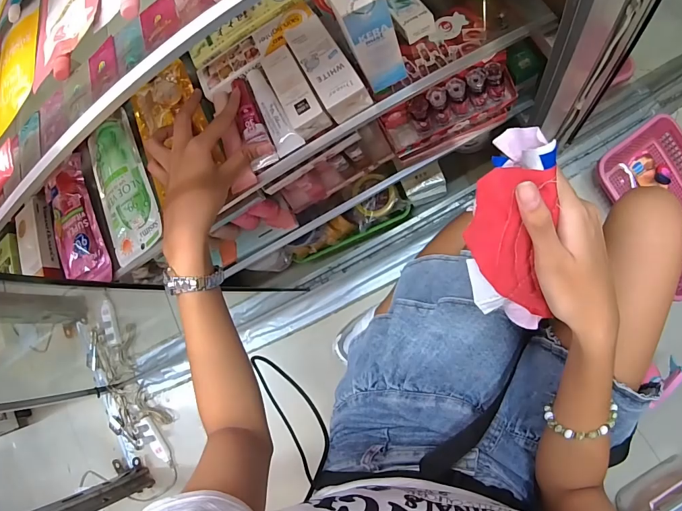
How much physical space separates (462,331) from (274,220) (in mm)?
310

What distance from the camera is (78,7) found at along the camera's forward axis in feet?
0.681

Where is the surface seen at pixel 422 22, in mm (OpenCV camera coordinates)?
(75, -214, 334)

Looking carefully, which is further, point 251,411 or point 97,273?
point 97,273

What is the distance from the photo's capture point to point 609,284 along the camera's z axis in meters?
0.232

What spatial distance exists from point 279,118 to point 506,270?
0.810ft

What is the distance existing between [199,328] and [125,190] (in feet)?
0.650

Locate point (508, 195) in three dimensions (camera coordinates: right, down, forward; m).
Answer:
(0.105, -0.036, 0.242)

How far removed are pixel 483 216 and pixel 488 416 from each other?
0.203 metres

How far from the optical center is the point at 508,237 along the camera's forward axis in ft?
0.830

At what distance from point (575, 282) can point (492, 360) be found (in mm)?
182

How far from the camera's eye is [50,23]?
0.222 m

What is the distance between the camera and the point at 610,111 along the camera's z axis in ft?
2.229

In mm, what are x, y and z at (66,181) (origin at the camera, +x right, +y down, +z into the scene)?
(-354, -87, 442)

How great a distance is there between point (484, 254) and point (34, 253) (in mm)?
537

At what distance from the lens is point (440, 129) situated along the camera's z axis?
45.9cm

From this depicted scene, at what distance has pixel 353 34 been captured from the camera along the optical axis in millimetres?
269

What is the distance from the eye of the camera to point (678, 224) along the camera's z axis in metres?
0.277

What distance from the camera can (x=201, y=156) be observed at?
0.333m
